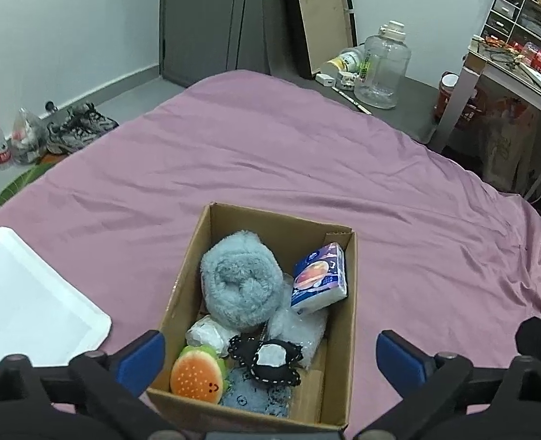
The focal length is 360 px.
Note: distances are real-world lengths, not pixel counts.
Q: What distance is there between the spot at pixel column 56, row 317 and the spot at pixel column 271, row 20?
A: 0.803 meters.
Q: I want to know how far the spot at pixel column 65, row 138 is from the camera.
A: 1.154 meters.
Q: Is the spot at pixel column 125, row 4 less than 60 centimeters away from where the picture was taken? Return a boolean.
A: False
